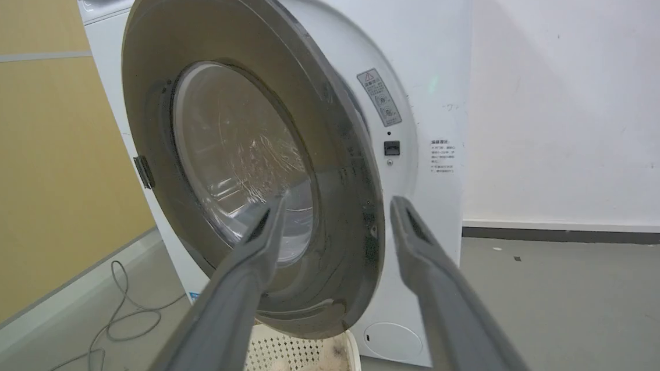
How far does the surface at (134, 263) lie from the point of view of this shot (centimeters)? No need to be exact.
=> I'd say 111 centimeters.
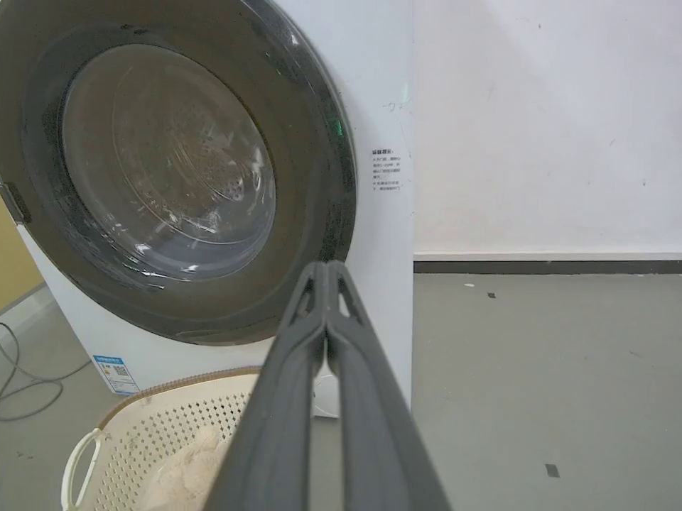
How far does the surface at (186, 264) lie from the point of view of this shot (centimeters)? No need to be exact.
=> I'd say 52 centimeters.
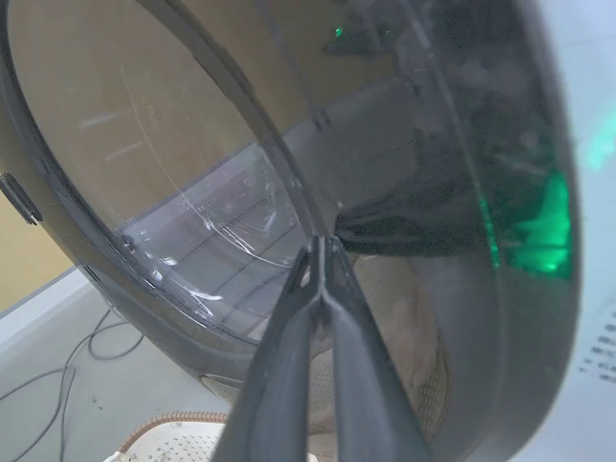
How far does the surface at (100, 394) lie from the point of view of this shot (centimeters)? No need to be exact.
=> I'd say 66 centimeters.
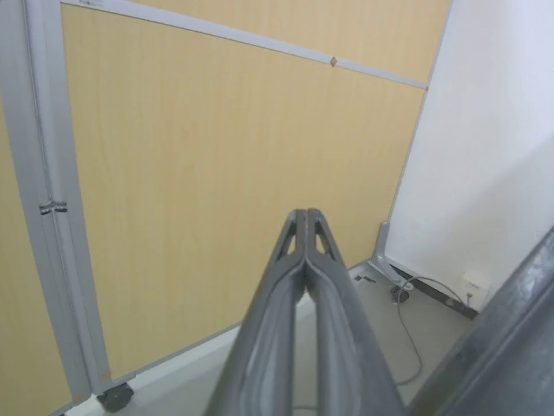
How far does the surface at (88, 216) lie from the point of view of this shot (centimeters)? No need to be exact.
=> I'd say 48 centimeters.
